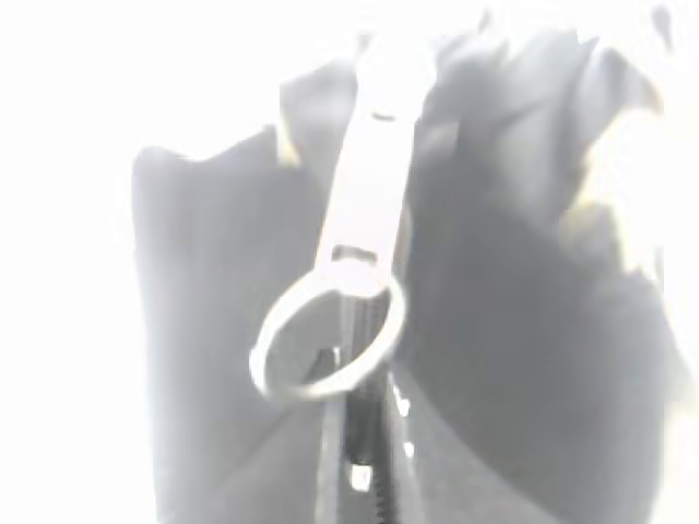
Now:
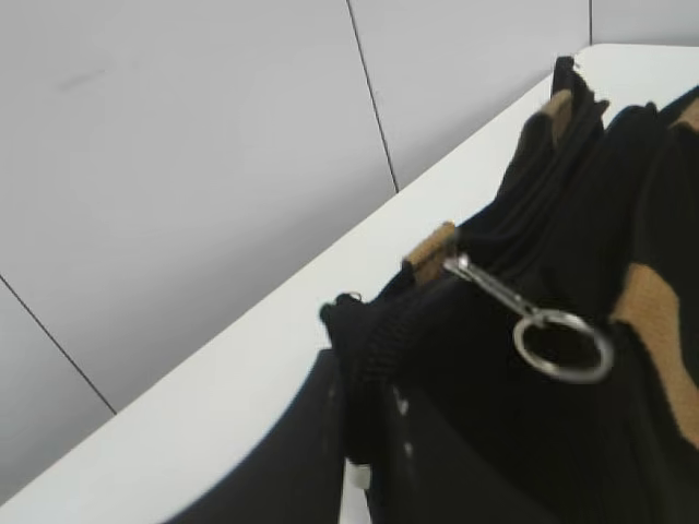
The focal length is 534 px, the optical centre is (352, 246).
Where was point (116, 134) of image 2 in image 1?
out of view
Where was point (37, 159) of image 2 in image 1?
out of view
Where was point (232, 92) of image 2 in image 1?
out of view
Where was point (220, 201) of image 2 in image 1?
out of view
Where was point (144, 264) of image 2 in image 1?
out of view
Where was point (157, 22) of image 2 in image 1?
out of view
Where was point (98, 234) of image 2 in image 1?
out of view
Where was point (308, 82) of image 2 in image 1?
out of view
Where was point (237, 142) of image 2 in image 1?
out of view
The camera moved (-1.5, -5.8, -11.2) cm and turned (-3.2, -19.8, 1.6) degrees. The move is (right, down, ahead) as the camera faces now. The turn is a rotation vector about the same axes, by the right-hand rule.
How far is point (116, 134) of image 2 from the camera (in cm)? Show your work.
Same point in image 1: out of view, so can't triangulate
Depth by eye ~ 46.5 cm
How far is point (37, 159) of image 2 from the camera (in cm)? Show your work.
Same point in image 1: out of view, so can't triangulate
Depth by eye ~ 44.0 cm
